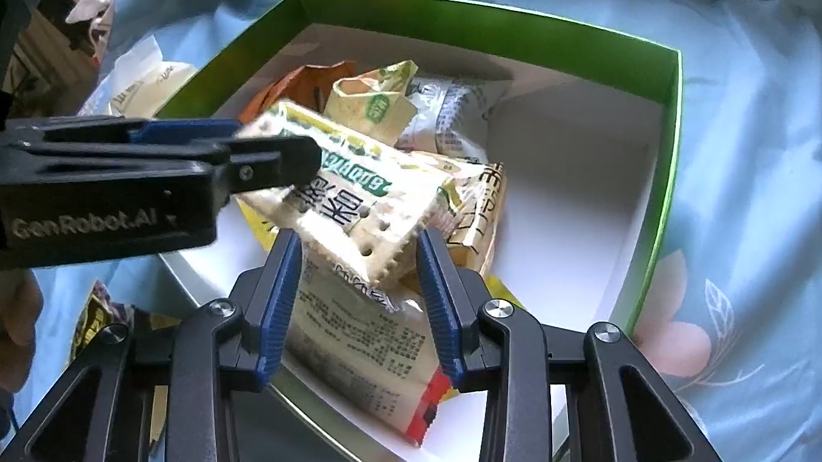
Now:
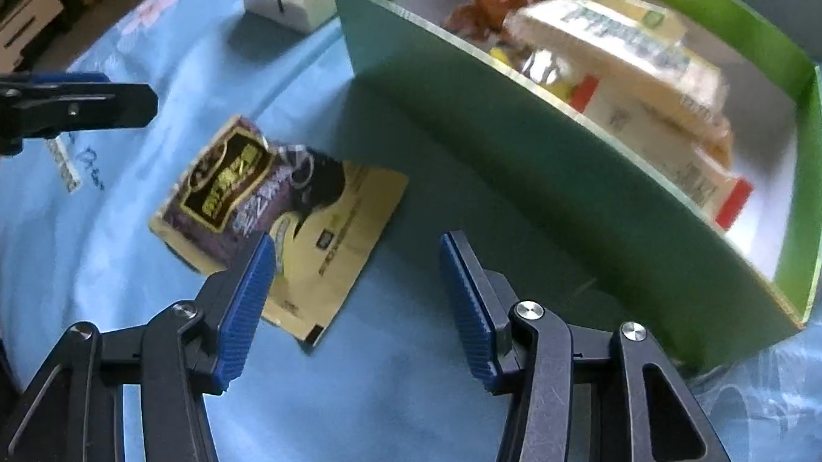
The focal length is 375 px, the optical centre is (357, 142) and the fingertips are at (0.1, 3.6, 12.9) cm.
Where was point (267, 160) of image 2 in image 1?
[109, 319]
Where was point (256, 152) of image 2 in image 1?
[103, 314]
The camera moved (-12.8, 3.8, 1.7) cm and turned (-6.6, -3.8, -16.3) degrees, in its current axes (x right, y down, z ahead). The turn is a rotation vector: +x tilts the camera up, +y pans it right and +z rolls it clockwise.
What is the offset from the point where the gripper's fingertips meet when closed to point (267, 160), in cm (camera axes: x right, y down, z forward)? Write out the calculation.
Match in image 1: (109, 319)
Lens distortion: too large to triangulate
Depth ≈ 19.0 cm
Right of the camera = (x - centre x) * depth / focal length = (267 - 357) * 19.0 / 375 = -4.6 cm
Down from the camera = (y - centre y) * depth / focal length = (160 - 142) * 19.0 / 375 = 0.9 cm
From the fingertips = (right, down, depth) - fingertips = (-4.6, 0.9, 19.0) - (0.1, 3.6, 12.9) = (-4.7, -2.7, 6.1) cm
Between the fingers? no
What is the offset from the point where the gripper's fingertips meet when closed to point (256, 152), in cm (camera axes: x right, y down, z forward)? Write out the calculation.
Match in image 1: (103, 314)
Lens distortion: too large to triangulate
Depth ≈ 19.4 cm
Right of the camera ≈ -5.4 cm
Down from the camera ≈ 0.6 cm
From the fingertips = (right, down, depth) - fingertips = (-5.4, 0.6, 19.4) - (0.1, 3.6, 12.9) = (-5.5, -3.0, 6.5) cm
Between the fingers? no
